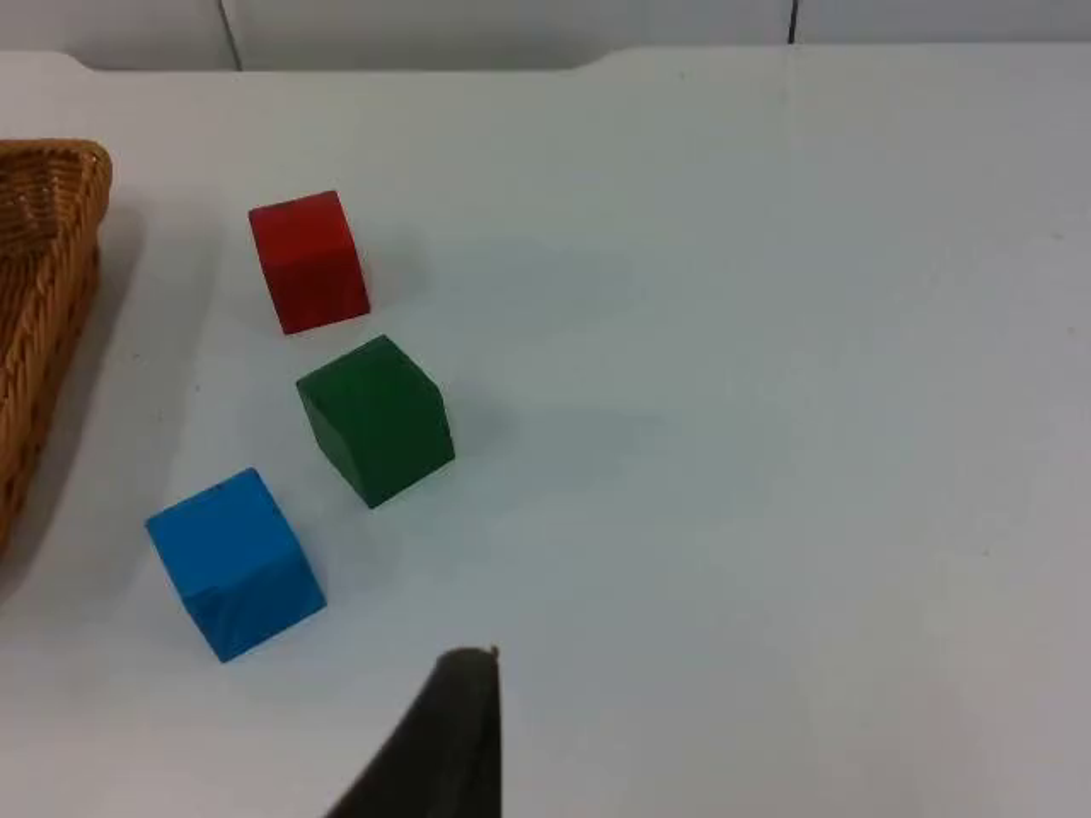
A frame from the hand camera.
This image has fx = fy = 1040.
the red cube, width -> The width of the red cube is 4.7 cm.
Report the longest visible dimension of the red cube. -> In the real world, the longest dimension of the red cube is about 6.9 cm.
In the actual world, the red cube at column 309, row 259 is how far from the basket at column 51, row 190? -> A straight line from the red cube to the basket would be 17.3 cm long.
